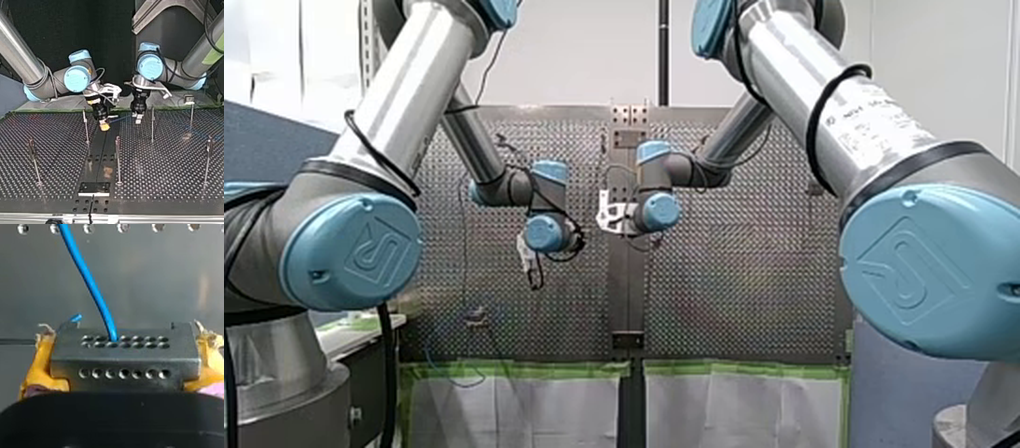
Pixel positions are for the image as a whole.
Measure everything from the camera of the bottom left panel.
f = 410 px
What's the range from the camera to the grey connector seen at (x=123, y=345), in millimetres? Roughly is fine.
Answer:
125 mm
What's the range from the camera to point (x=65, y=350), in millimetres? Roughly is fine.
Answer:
123 mm
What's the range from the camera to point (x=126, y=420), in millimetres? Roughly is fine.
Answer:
81 mm
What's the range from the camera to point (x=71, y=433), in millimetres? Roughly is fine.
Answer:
78 mm
